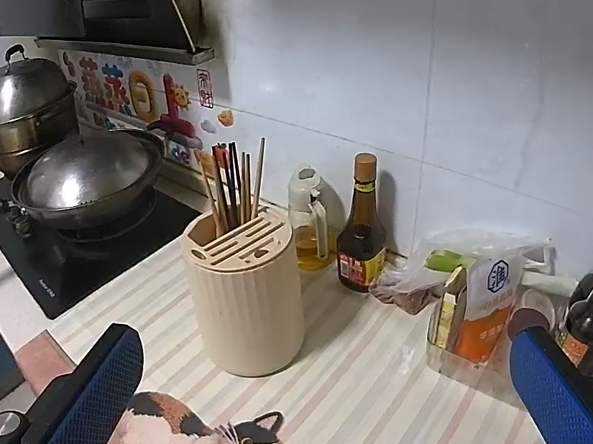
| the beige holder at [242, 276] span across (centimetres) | 13.9 |
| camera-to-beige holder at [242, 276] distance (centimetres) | 50.7 |
